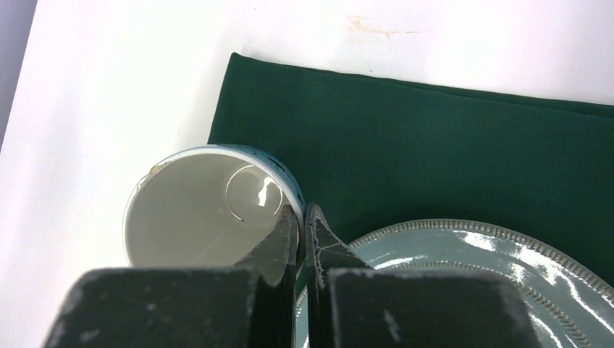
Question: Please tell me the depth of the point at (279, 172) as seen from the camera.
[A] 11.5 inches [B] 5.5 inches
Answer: [B]

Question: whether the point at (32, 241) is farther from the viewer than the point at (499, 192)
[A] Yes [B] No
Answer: [A]

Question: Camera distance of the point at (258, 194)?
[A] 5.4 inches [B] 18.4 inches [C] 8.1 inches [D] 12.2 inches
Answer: [C]

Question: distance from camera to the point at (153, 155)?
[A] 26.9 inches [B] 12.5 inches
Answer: [B]

